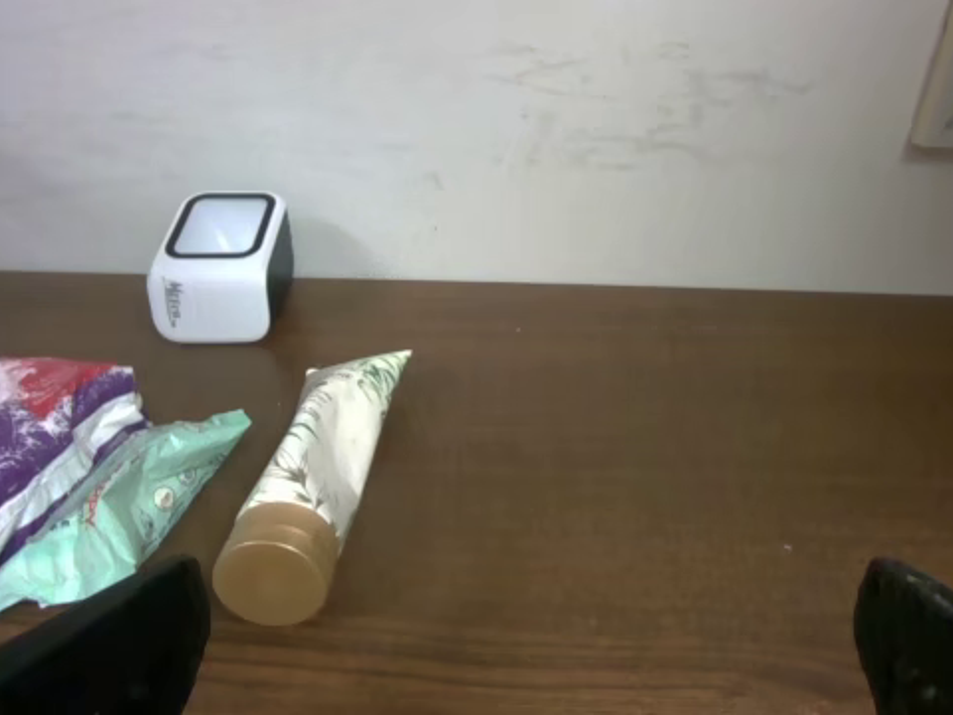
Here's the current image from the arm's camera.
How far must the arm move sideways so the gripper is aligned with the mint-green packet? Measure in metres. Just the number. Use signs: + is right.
-0.185
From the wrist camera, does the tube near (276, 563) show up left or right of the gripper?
left
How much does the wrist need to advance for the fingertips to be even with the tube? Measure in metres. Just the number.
0.136
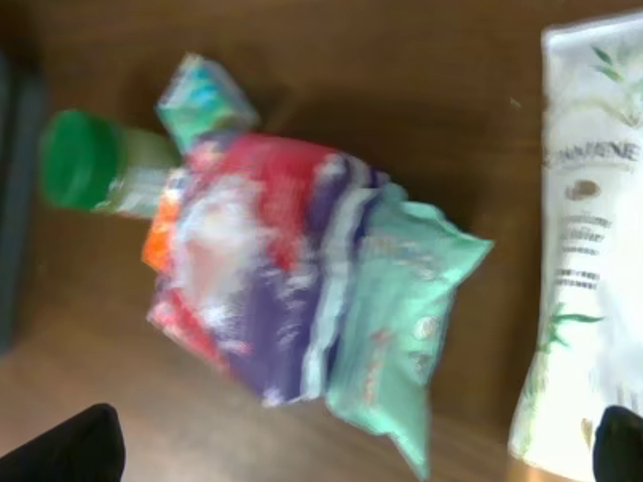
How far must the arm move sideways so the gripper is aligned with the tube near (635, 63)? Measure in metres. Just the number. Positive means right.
+0.110
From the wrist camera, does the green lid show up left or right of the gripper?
left
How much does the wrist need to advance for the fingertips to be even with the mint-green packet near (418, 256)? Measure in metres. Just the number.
0.138
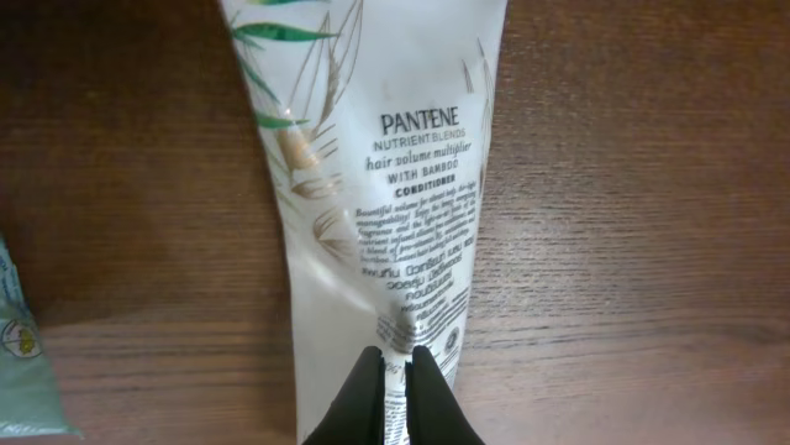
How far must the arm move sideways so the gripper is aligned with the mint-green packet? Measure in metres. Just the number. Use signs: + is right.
-0.103
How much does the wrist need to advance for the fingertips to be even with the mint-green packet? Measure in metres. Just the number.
0.008
